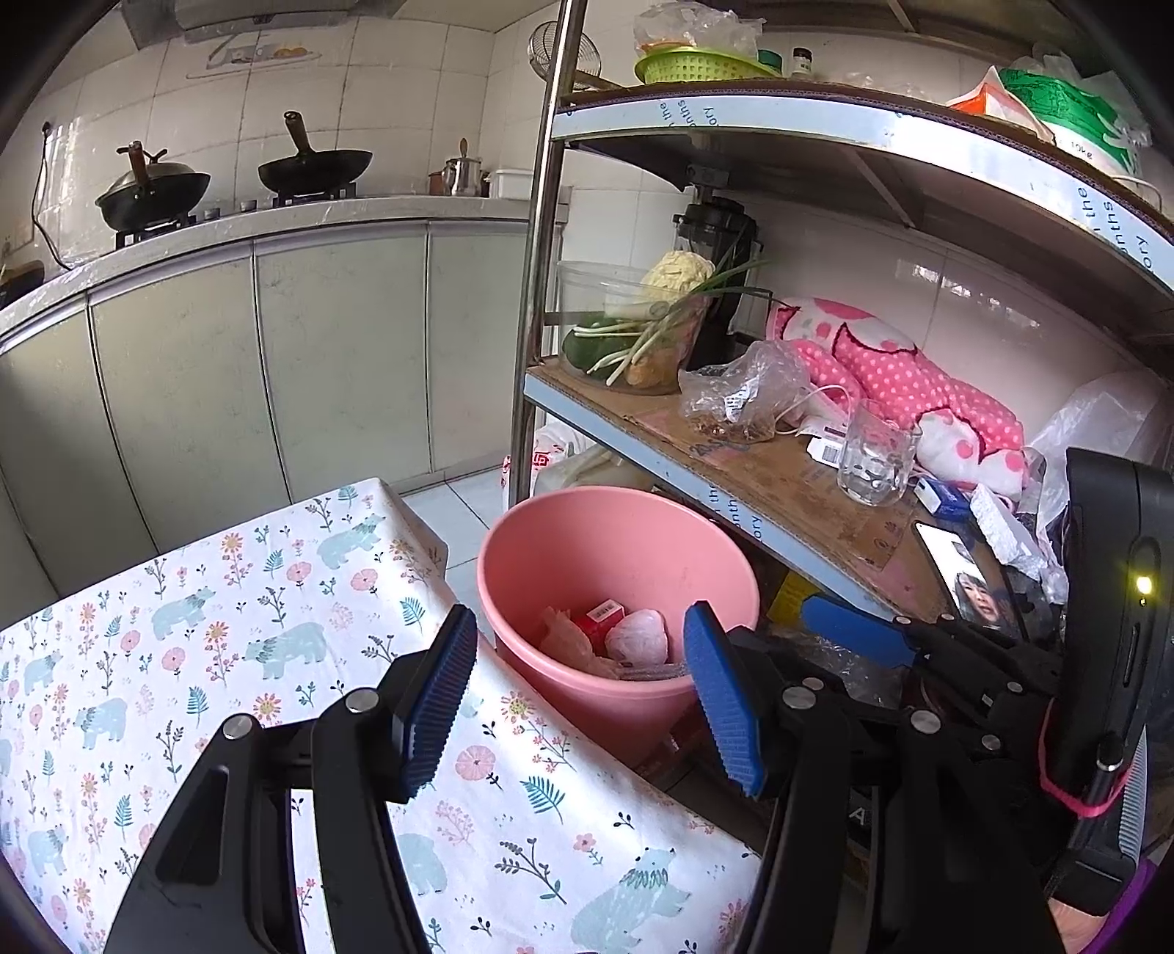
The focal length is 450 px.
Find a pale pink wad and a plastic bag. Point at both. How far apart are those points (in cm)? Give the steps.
Pale pink wad: pixel (640, 635), depth: about 45.8 cm
Plastic bag: pixel (742, 390), depth: about 44.6 cm
Offset across the image: about 27.9 cm
Depth offset = 45.8 - 44.6 = 1.2 cm
Distance = sqrt(offset across the image^2 + depth offset^2) = sqrt(27.9^2 + 1.2^2) = 27.9 cm
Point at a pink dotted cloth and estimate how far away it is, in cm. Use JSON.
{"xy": [903, 375], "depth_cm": 47.9}
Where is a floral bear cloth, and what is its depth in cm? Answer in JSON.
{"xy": [221, 624], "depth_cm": 24.8}
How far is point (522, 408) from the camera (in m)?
0.692
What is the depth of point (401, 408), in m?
1.038
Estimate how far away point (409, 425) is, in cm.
107.7
